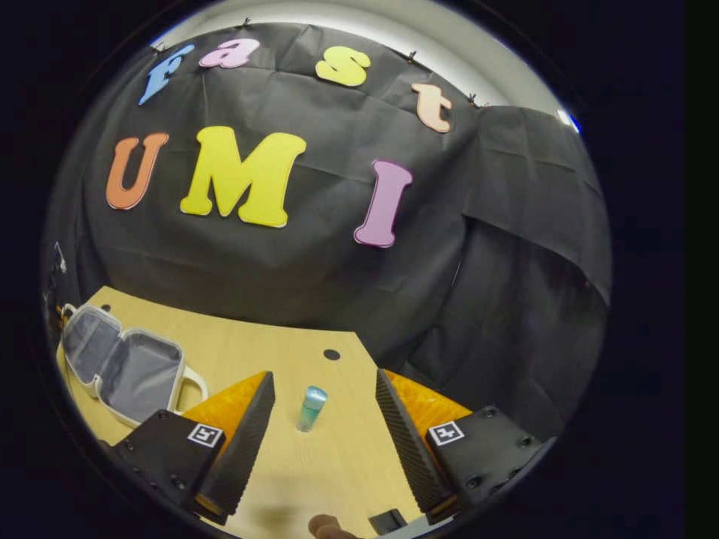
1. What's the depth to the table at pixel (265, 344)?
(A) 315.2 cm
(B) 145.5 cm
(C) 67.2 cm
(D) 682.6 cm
(C)
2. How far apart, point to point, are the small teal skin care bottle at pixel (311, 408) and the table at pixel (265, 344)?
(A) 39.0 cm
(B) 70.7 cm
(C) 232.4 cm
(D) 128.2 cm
(A)
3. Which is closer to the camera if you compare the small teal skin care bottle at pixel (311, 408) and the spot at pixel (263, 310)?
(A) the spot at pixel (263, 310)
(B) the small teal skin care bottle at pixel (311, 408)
(B)
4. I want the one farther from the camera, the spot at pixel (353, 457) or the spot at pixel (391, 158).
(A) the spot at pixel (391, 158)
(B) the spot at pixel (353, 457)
(A)
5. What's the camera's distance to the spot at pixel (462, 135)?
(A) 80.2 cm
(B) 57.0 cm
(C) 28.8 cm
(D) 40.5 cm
(A)
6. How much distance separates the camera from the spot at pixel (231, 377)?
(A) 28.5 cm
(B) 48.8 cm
(B)
